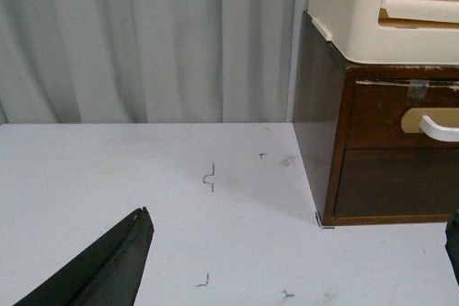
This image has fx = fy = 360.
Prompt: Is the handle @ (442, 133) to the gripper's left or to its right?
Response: right

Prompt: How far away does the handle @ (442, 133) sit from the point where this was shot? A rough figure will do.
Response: 36 cm

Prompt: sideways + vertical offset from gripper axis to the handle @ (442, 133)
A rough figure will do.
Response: 18 cm right, 11 cm down

